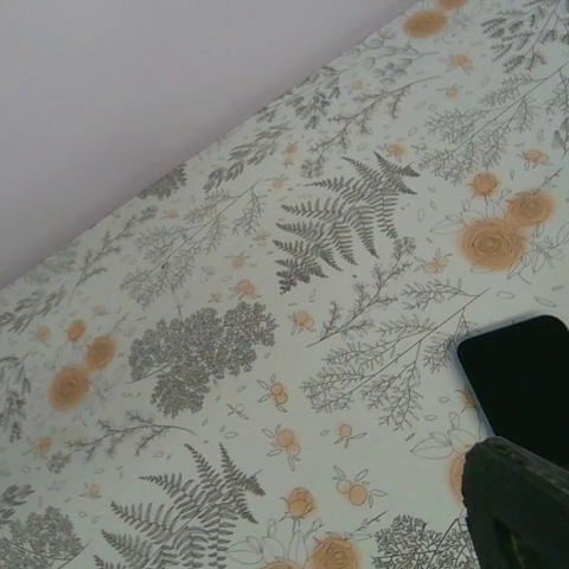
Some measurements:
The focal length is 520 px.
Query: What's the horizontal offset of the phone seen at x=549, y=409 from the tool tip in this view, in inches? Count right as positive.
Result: +8.1
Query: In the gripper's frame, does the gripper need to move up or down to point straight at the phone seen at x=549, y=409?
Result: down
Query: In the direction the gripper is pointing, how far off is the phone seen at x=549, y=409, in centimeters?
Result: 18.3
